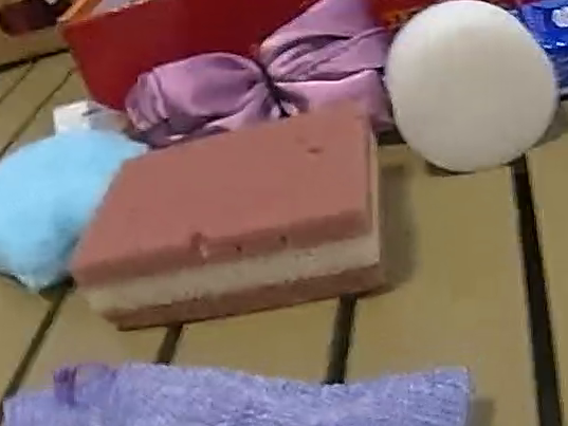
width check, the white round sponge @ x=473, y=86 vs 3.5 inches: is it wider

No

Find which of the white round sponge @ x=473, y=86 and the red box @ x=172, y=0 lies farther from the camera. Reply in plain English.

The red box is further away.

From where this photo was taken, how far away is the pink sponge @ x=267, y=215? Give it in inches. Reply in plain English.

Somewhere near 9.5 inches.

